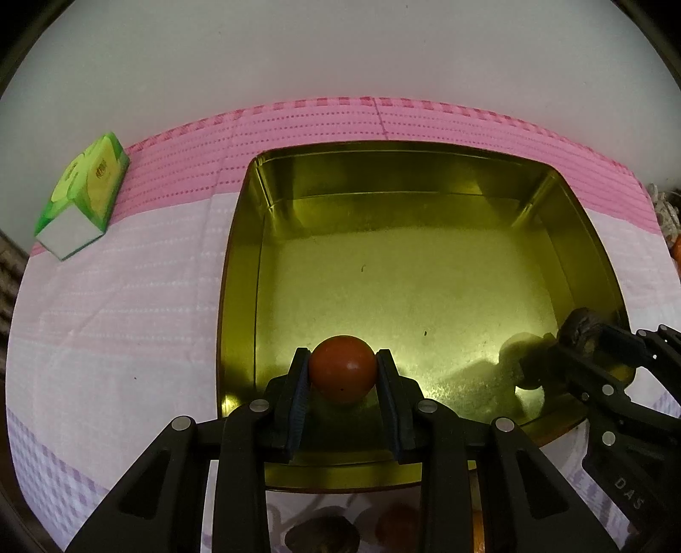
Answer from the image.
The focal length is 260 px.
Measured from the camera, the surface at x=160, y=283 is 6.2 inches away.
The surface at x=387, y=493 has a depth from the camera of 4.1 inches.
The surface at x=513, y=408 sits 4.8 inches from the camera.
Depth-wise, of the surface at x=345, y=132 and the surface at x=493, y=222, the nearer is the surface at x=493, y=222.
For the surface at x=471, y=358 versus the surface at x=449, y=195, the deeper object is the surface at x=449, y=195.
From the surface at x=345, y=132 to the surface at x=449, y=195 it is 4.7 inches.
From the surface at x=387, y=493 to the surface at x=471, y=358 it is 3.6 inches.
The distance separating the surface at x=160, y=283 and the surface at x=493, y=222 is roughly 10.1 inches.
